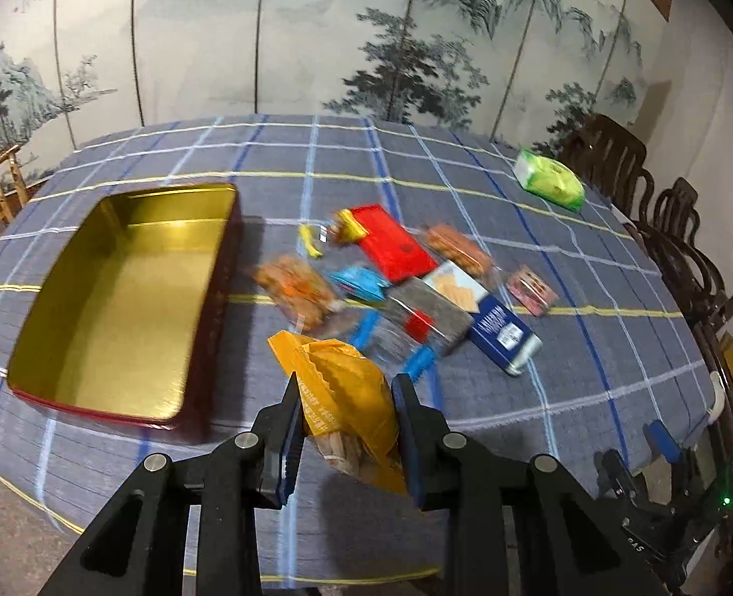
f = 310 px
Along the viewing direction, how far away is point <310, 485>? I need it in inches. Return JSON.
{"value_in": 6.5}

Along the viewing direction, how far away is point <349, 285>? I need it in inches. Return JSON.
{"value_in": 9.6}

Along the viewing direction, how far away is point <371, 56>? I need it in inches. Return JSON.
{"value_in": 32.8}

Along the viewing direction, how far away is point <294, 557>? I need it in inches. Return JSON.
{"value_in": 5.2}

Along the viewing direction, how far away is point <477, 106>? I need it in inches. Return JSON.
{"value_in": 40.5}

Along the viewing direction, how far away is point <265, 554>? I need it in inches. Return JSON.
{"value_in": 5.1}

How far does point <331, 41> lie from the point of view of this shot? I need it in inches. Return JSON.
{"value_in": 30.7}

